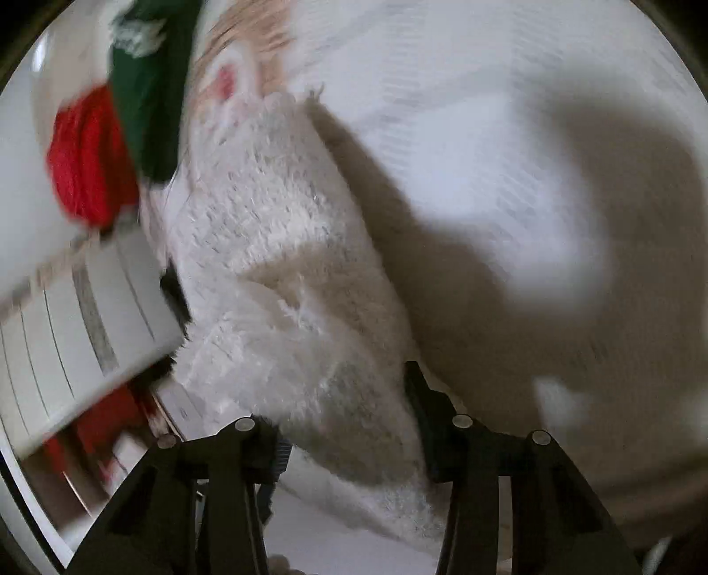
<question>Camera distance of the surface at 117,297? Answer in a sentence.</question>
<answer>The depth of the surface at 117,297 is 1144 millimetres.</answer>
